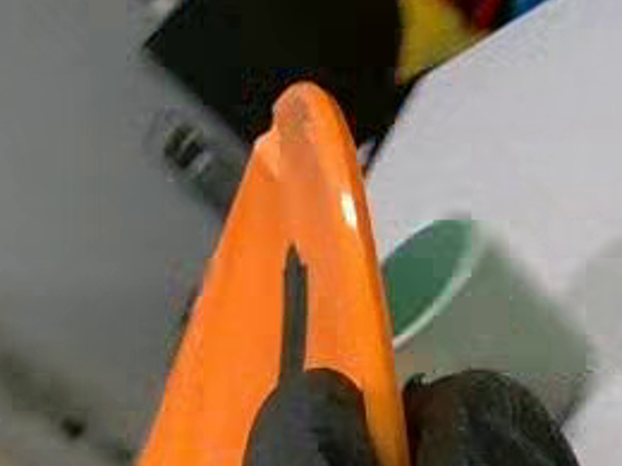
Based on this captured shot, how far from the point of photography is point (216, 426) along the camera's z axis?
8.33 inches

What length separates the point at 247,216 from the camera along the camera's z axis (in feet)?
0.678

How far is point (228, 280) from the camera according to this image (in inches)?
8.32

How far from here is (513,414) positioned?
83mm

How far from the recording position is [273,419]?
82 mm

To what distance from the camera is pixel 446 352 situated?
0.377m

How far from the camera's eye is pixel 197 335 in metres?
0.227
